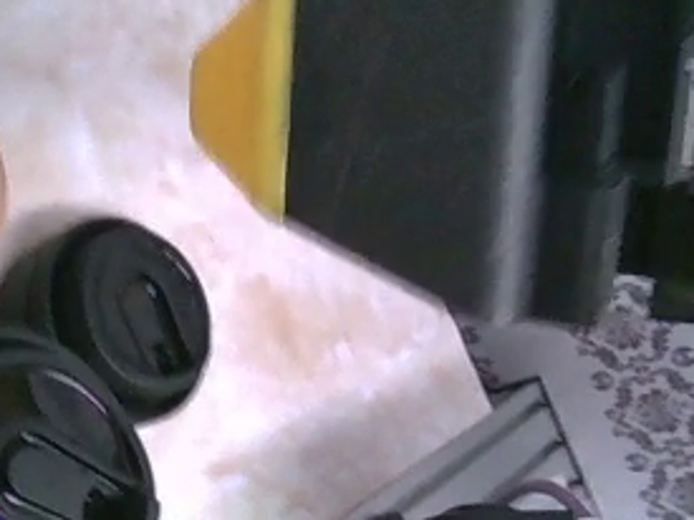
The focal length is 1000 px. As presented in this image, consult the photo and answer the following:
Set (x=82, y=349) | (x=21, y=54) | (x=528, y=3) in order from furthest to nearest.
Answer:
(x=21, y=54) → (x=82, y=349) → (x=528, y=3)

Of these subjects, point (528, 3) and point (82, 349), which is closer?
point (528, 3)

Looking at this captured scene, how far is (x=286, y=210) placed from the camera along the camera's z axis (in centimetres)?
14.5

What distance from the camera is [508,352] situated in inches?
28.40

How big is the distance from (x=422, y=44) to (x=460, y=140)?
0.044ft

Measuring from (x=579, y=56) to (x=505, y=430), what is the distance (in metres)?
0.547

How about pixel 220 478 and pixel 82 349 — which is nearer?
pixel 82 349

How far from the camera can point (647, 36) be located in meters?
0.134

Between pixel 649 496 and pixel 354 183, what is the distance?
607 mm

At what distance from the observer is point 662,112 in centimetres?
13.4

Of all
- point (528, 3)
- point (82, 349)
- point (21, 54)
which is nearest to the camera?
point (528, 3)

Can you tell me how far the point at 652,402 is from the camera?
674 millimetres

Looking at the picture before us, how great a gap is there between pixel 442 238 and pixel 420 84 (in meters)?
0.020

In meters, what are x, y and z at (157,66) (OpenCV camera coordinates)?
(-0.101, -0.102, 0.525)

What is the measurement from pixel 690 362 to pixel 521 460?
0.399ft

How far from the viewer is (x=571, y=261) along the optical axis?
136 mm

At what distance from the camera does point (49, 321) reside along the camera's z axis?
0.371m

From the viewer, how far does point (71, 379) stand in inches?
10.34

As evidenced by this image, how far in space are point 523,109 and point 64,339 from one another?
10.96 inches

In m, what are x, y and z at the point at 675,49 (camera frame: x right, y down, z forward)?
(0.040, -0.026, 0.131)

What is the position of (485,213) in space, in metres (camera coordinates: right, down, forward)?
(0.018, -0.006, 0.133)

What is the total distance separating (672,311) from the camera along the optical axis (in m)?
0.169
